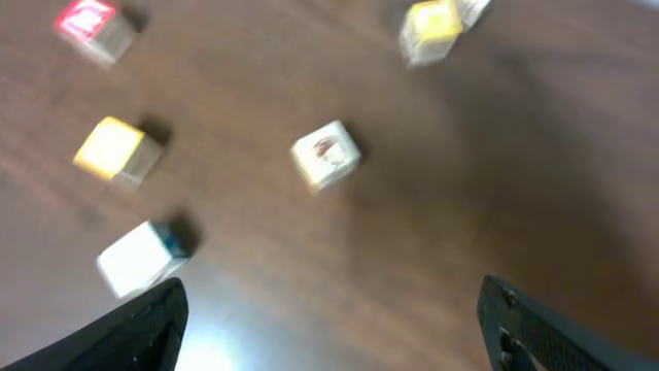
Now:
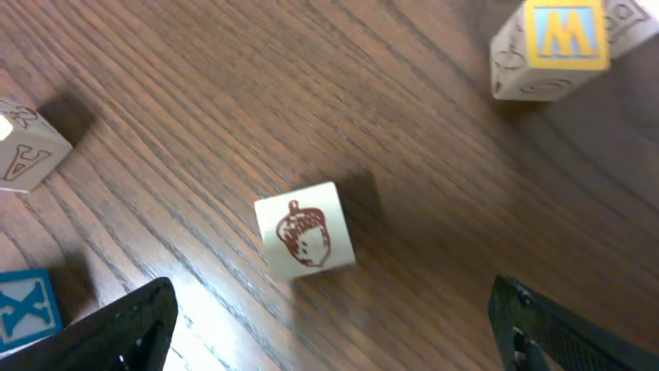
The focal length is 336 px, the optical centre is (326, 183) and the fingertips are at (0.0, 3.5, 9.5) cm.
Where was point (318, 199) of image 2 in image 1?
[332, 130]
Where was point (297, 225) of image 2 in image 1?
[323, 146]
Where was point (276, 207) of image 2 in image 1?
[308, 142]
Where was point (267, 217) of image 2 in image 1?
[303, 149]
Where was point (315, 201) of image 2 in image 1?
[331, 132]
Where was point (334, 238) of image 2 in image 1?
[347, 148]
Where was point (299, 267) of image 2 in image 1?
[330, 166]
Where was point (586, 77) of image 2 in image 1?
[452, 40]
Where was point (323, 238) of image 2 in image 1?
[341, 149]
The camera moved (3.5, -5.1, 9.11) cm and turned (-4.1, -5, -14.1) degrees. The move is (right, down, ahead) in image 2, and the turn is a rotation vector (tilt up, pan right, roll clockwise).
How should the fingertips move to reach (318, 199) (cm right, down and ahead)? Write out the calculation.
In image 1: (332, 130)
Lens distortion: small
Without the rotation = (332, 130) rotated by (4.1, 5, 14.1) degrees = (377, 112)
Parallax in y = 112 - 199 = -87 px
Pixels from centre = 112 - 183 = -71 px
Depth = (focal length * move down - pixels from centre * move ahead) / parallax = (336 * (-5.1) - (-71) * 9.11) / (-87) = (-1713.6 - (-646.81)) / (-87) = -1066.79 / (-87) = 12.3 cm
Right of the camera = (x - centre x) * depth / focal length = (318 - 326) * 12.3 / 336 = -0.3 cm
Down from the camera = (y - centre y) * depth / focal length = (199 - 183) * 12.3 / 336 = 0.6 cm
Offset = (right, down, depth) - fingertips = (-0.3, 0.6, 12.3) - (0.0, 3.5, 9.5) = (-0.3, -2.9, 2.8) cm
Between the fingers? no
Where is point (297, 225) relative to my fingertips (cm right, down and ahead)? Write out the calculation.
In image 1: (323, 146)
Lens distortion: small
Without the rotation = (323, 146) rotated by (4.1, 5, 14.1) degrees = (364, 125)
Parallax in y = 125 - 225 = -100 px
Pixels from centre = 125 - 183 = -58 px
Depth = (focal length * move down - pixels from centre * move ahead) / parallax = (336 * (-5.1) - (-58) * 9.11) / (-100) = (-1713.6 - (-528.38)) / (-100) = -1185.22 / (-100) = 11.9 cm
Right of the camera = (x - centre x) * depth / focal length = (297 - 326) * 11.9 / 336 = -1.0 cm
Down from the camera = (y - centre y) * depth / focal length = (225 - 183) * 11.9 / 336 = 1.5 cm
Offset = (right, down, depth) - fingertips = (-1.0, 1.5, 11.9) - (0.0, 3.5, 9.5) = (-1.0, -2.0, 2.4) cm
Between the fingers? no
